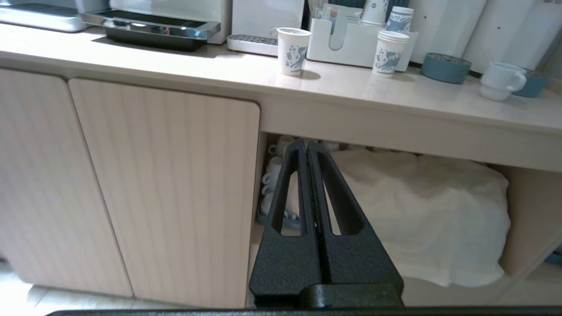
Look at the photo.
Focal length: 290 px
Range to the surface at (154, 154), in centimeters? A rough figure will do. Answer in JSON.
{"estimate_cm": 67}

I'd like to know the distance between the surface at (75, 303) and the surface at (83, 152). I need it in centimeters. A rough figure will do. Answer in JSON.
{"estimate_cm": 69}

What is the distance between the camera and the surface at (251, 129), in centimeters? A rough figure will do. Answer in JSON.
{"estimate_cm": 62}

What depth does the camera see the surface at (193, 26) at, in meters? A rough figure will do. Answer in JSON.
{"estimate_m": 0.67}

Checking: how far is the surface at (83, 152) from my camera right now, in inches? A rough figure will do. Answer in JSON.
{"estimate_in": 27}

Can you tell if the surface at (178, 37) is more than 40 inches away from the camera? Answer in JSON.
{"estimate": false}

